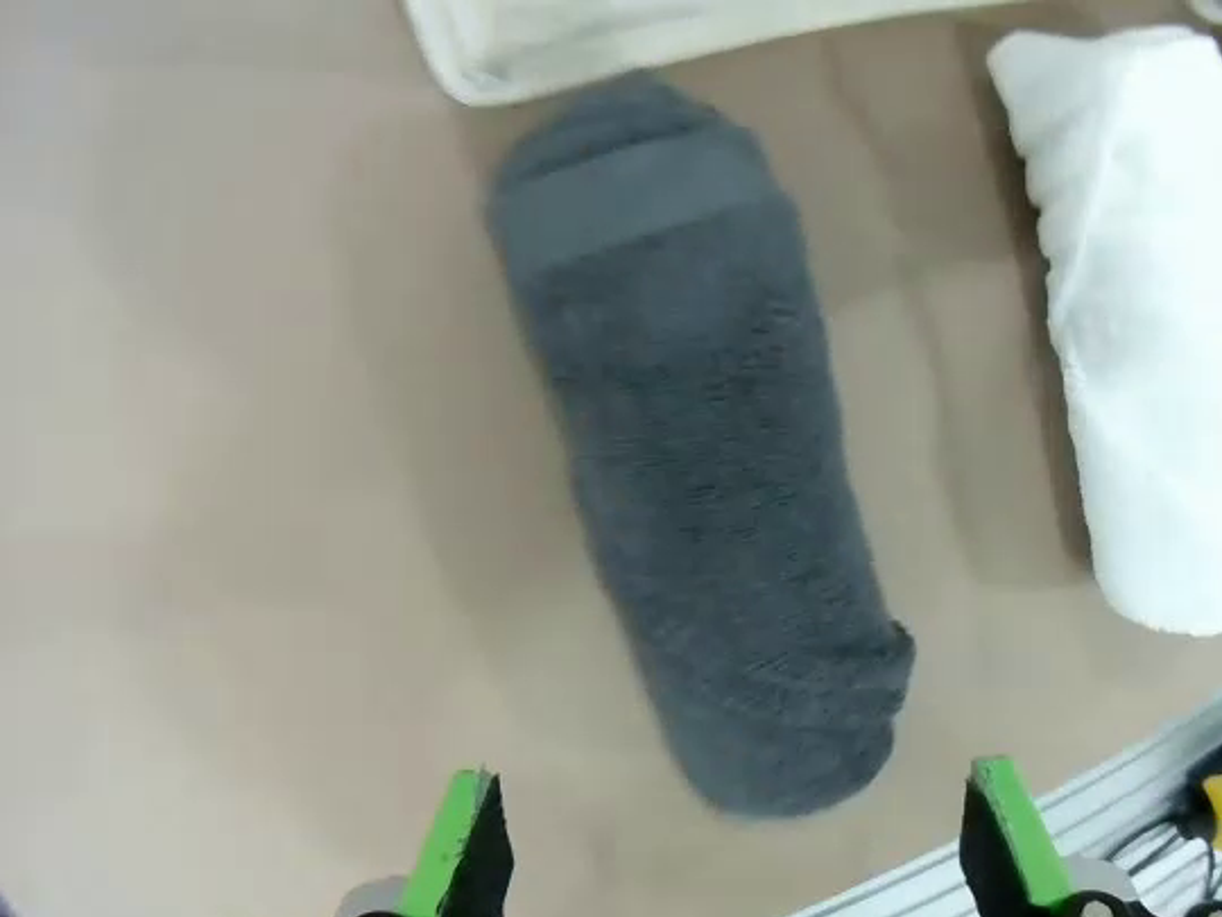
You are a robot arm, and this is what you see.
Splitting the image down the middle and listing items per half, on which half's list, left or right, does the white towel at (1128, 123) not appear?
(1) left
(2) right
1
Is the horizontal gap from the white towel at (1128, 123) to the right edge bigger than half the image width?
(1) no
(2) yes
1
